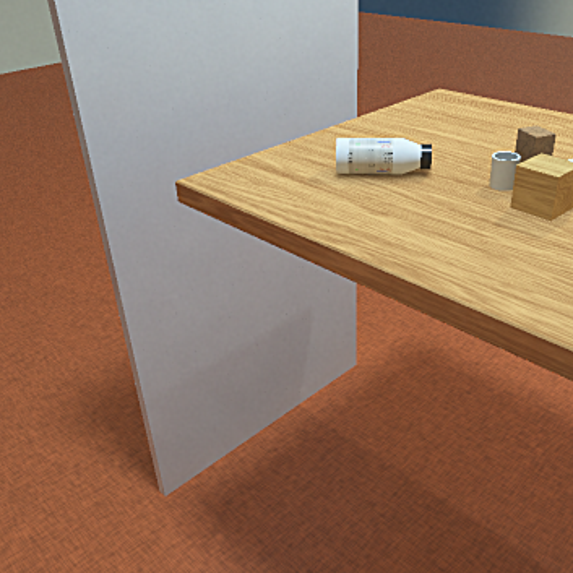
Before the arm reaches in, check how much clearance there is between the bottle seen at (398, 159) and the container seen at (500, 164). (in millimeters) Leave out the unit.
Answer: 69
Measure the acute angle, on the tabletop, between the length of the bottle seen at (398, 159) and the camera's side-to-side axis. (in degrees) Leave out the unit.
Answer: 8
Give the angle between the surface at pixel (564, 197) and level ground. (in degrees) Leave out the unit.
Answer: 90
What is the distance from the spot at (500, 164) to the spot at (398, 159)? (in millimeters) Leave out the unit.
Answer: 118
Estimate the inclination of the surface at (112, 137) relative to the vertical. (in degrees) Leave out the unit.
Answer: 0
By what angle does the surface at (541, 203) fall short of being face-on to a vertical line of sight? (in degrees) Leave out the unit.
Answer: 90
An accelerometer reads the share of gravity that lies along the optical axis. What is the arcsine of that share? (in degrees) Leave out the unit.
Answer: 31
